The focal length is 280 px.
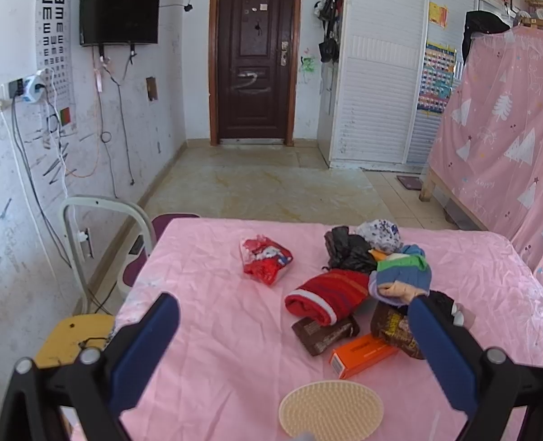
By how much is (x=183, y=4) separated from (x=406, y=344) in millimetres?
3021

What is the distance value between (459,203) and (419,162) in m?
1.057

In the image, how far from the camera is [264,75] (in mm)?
2579

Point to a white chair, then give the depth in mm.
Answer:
[146,228], 487 mm

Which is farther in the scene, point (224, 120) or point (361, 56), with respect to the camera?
point (224, 120)

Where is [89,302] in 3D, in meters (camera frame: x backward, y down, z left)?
(-0.639, 0.227, 0.517)

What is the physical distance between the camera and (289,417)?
0.561ft

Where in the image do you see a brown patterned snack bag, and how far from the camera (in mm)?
[395,328], 208 mm

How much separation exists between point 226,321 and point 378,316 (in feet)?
0.480

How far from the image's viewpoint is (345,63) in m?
1.952

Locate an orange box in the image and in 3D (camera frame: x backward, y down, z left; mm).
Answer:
[361, 355], at (-208, 116, -75)

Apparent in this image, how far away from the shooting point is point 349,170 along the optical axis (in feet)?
8.053

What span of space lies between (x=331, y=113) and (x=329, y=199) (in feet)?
2.807

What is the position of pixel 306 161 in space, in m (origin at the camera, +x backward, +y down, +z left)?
(-2.588, -0.556, -0.330)

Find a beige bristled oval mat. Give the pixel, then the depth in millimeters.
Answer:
(331, 410), 169 millimeters

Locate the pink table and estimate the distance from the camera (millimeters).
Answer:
(208, 344), 238 millimeters

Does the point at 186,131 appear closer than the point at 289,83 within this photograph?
No

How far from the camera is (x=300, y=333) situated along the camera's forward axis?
0.247 meters

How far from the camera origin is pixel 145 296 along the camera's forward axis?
0.928 ft

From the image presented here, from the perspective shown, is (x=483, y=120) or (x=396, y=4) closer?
(x=483, y=120)

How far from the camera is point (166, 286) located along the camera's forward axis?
30.0 cm

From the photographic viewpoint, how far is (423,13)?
1.628 metres

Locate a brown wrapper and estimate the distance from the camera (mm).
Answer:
(325,335), 236 mm
